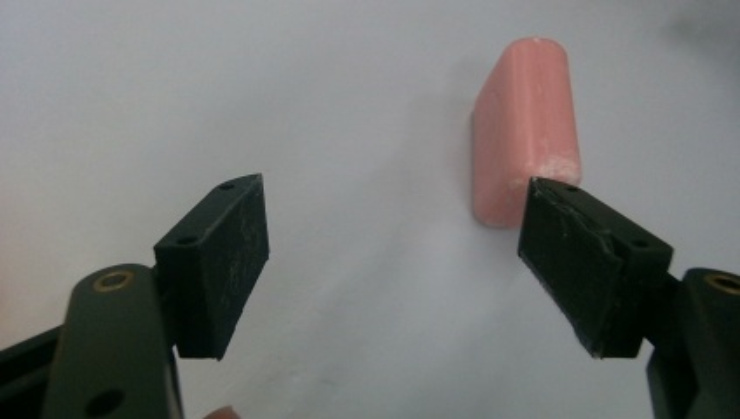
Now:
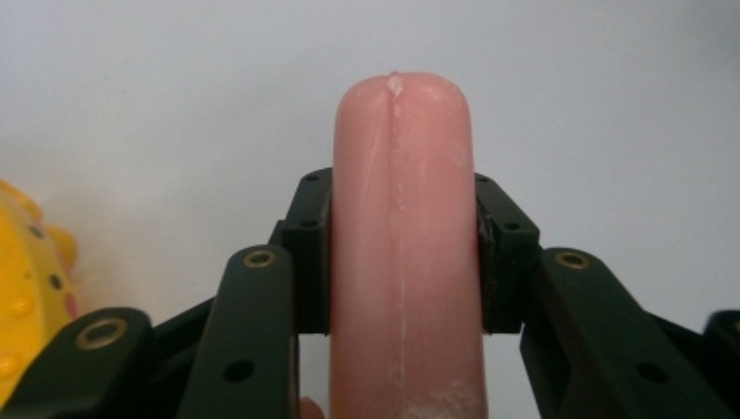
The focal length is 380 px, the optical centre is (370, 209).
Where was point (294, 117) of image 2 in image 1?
[172, 91]
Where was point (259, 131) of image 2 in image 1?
[135, 108]
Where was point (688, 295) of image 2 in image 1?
hidden
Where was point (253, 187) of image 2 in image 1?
[129, 164]
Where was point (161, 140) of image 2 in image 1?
[27, 127]
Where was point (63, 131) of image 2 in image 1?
out of view
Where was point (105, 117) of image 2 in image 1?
out of view
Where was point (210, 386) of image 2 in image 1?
on the gripper
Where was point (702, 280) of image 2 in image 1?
hidden
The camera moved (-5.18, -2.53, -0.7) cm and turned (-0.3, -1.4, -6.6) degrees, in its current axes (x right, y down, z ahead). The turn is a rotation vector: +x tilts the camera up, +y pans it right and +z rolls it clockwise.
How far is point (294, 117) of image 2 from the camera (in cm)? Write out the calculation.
Same point in image 1: (172, 91)
Lens distortion: small
Without the rotation = (172, 91) rotated by (0.3, 1.4, 6.6) degrees = (198, 69)
Parallax in x = 198 - 294 = -96 px
Pixels from centre = 198 - 370 = -172 px
Depth = (focal length * move right - pixels from centre * move ahead) / parallax = (380 * (-5.18) - (-172) * (-0.7)) / (-96) = (-1968.4 - 120.4) / (-96) = -2088.8 / (-96) = 21.8 cm
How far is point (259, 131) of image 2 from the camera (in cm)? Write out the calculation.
Same point in image 1: (135, 108)
Lens distortion: small
Without the rotation = (135, 108) rotated by (0.3, 1.4, 6.6) degrees = (160, 82)
Parallax in x = 160 - 259 = -99 px
Pixels from centre = 160 - 370 = -210 px
Depth = (focal length * move right - pixels from centre * move ahead) / parallax = (380 * (-5.18) - (-210) * (-0.7)) / (-99) = (-1968.4 - 147) / (-99) = -2115.4 / (-99) = 21.4 cm
